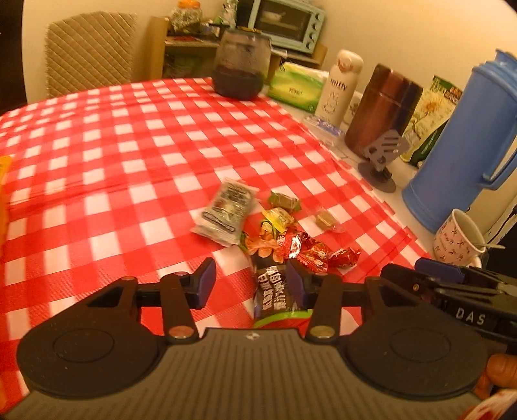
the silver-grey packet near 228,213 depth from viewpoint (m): 0.24
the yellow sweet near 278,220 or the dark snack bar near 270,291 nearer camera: dark snack bar
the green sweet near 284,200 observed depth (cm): 27
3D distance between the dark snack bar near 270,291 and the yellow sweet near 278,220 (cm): 9
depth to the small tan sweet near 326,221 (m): 0.28
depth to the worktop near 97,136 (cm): 31
